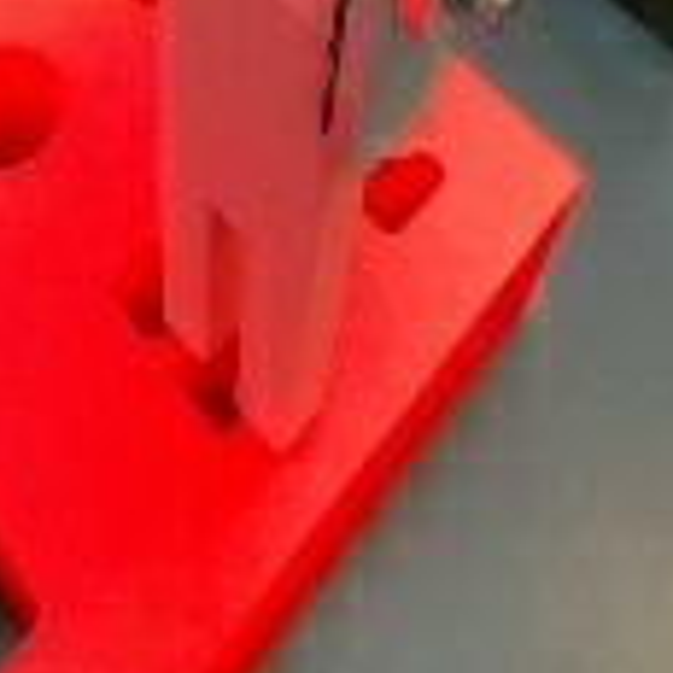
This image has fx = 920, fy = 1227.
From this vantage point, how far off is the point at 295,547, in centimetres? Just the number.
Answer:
20.6
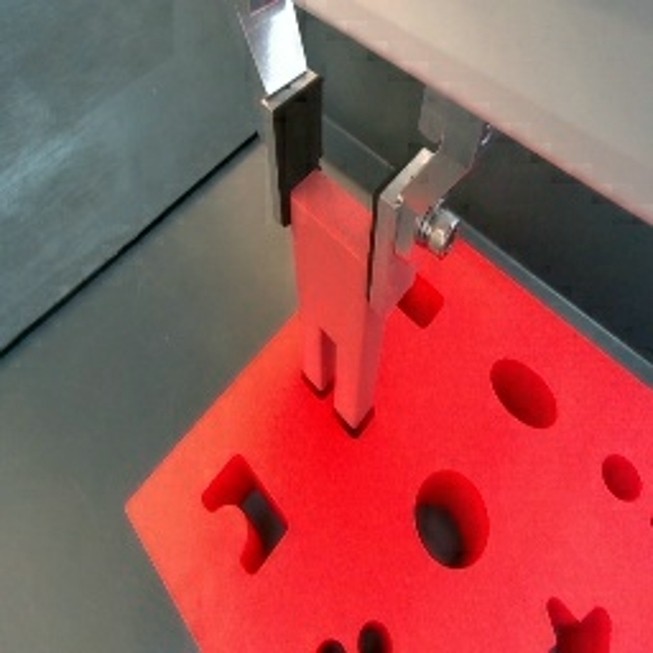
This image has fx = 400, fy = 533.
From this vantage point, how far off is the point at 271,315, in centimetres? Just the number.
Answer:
30.3
